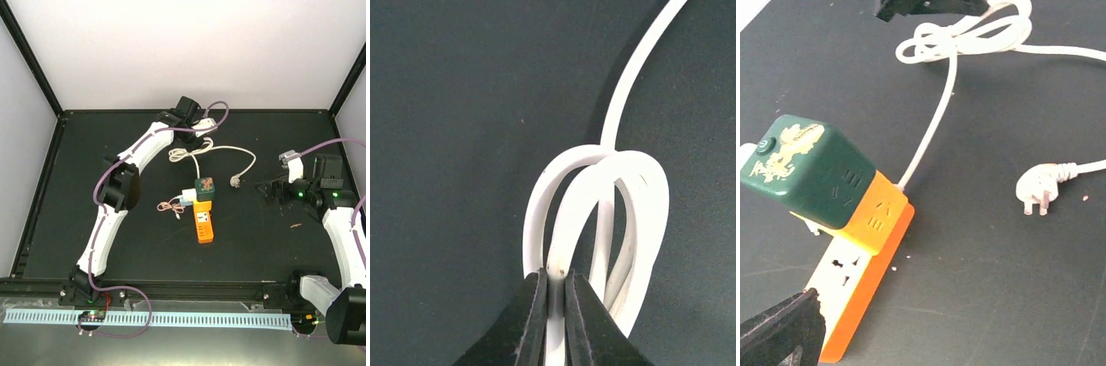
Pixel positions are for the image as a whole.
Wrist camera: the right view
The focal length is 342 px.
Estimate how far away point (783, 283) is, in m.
0.355
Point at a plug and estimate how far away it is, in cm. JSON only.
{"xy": [1038, 185], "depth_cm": 27.9}
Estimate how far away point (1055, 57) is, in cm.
37.0
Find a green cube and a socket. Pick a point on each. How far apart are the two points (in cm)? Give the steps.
Green cube: pixel (813, 169), depth ≈ 20.7 cm
Socket: pixel (845, 273), depth ≈ 30.1 cm
Gap in the image plane ≈ 8.8 cm
Depth gap = 30.1 − 20.7 = 9.4 cm
Straight-line distance = √(gap in the image plane² + depth gap²) = √(8.8² + 9.4²) = 12.9 cm
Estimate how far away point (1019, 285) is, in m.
0.278
